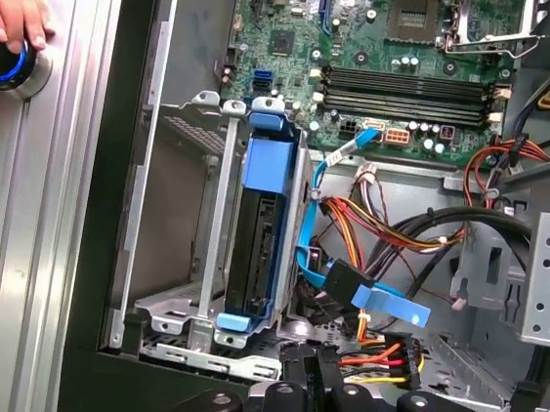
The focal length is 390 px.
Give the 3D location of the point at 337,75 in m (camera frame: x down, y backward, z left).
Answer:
(-0.112, -0.335, -0.054)

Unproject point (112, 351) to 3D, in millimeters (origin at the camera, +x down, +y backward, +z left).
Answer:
(74, -193, 82)

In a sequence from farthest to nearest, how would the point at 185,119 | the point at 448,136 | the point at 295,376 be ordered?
the point at 448,136
the point at 185,119
the point at 295,376

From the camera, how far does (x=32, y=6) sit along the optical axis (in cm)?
38.3

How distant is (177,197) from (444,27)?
26.4cm

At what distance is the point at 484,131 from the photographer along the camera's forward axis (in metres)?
0.319

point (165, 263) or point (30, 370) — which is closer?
point (165, 263)

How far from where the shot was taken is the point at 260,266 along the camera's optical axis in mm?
202

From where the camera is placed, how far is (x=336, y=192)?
13.63 inches

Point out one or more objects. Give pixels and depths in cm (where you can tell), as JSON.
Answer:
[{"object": "disk", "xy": [259, 251], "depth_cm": 20.3}, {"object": "cage", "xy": [213, 218]}, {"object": "blue plug", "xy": [389, 306], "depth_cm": 14.2}, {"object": "board", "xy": [405, 79], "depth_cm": 32.7}, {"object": "case", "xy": [138, 178], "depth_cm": 20.0}, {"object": "ribbed worktop", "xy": [46, 226], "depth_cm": 39.2}]

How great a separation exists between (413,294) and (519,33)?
22.2cm

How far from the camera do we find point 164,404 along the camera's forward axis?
0.604ft

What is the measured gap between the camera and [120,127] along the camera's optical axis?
7.77 inches

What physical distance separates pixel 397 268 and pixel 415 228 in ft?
0.206

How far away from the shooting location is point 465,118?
0.317 meters

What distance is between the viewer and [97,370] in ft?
0.624

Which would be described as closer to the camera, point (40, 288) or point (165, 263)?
point (165, 263)

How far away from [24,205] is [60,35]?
179 mm
